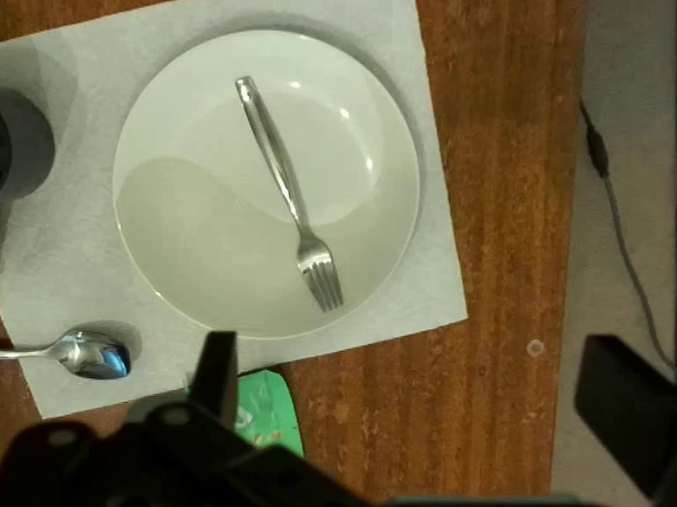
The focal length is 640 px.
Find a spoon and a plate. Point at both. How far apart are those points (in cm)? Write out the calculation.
Spoon: at (86, 351), depth ~ 47.5 cm
Plate: at (201, 214), depth ~ 47.6 cm
Difference in the image plane ~ 13.4 cm
Depth difference = 47.6 - 47.5 = 0.1 cm
Straight-line distance = sqrt(difference in the image plane**2 + depth difference**2) = sqrt(13.4**2 + 0.1**2) = 13.4 cm
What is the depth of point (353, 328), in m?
0.507
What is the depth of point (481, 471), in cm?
54.8
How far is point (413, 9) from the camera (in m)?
0.463
